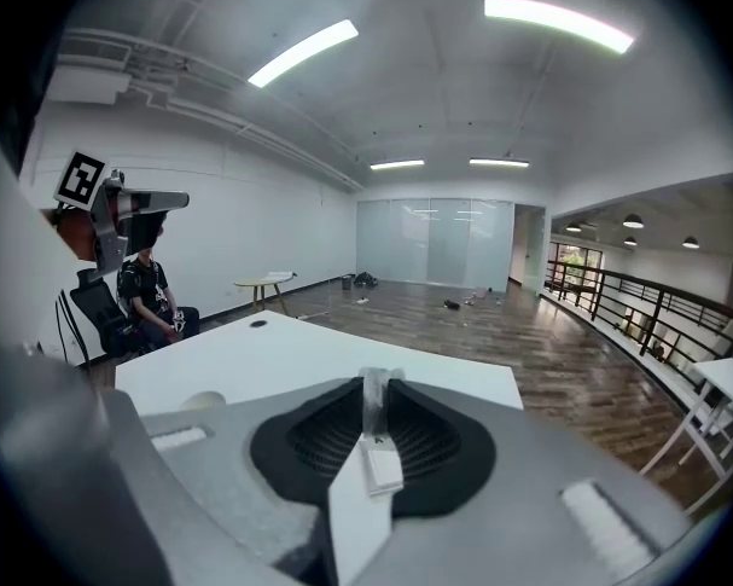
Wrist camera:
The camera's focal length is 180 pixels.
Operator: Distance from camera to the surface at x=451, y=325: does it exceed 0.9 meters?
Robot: yes
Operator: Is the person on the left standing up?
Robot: No, the person is sitting on a chair.
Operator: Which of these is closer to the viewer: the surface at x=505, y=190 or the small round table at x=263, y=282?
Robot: the small round table at x=263, y=282
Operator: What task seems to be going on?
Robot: Holding a small white object in the gripper
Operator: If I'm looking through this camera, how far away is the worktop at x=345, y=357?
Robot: 0.4 meters
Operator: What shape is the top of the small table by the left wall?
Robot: Round
